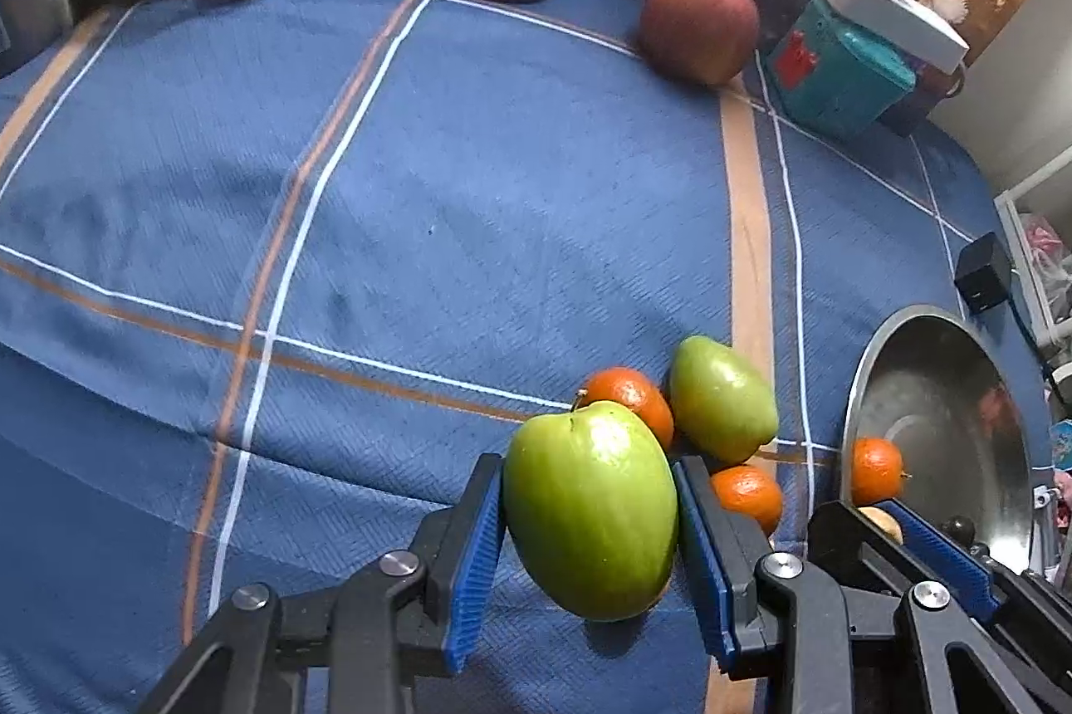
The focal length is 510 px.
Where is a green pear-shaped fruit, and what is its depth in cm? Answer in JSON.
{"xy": [725, 409], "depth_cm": 18.2}
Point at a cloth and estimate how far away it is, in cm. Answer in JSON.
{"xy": [277, 260], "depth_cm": 17.2}
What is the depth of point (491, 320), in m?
0.19
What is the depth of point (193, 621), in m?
0.12
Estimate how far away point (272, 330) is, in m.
0.16
